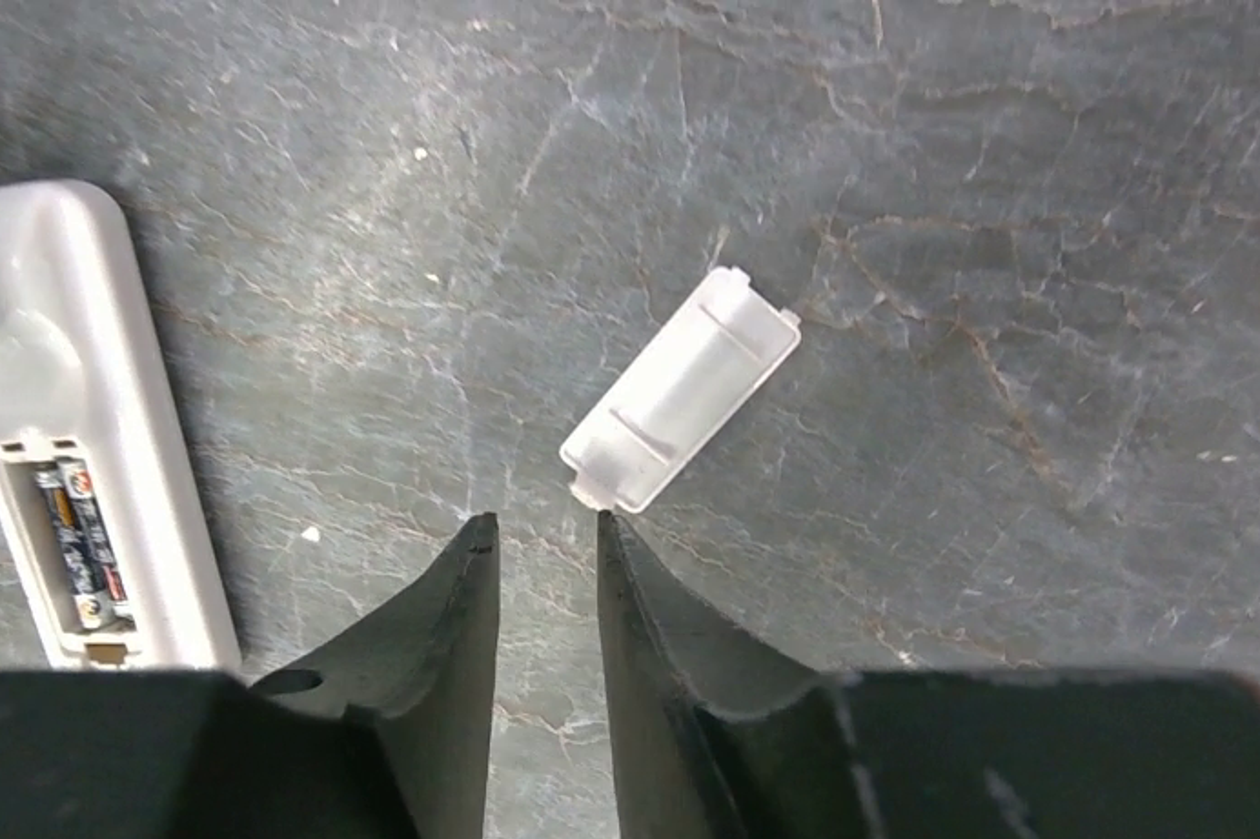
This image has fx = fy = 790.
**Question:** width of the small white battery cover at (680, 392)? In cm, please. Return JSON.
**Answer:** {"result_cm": 2.5}

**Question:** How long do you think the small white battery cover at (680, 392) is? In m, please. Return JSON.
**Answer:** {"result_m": 0.061}

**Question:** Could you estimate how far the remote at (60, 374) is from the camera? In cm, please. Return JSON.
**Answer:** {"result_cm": 17.3}

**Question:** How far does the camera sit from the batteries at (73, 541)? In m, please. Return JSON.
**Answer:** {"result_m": 0.187}

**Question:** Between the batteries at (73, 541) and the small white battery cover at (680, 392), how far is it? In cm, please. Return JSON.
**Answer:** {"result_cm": 14.8}

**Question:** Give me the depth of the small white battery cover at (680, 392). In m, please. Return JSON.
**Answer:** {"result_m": 0.173}

